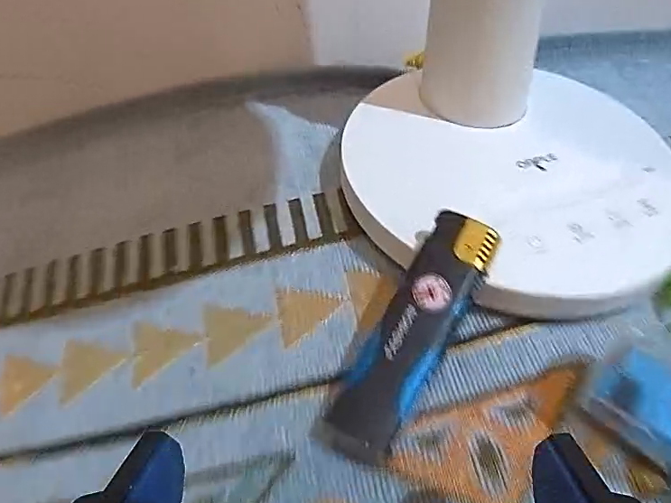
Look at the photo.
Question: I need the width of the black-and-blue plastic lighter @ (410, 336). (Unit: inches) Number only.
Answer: 0.8

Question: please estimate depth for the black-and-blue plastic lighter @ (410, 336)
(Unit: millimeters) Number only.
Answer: 162

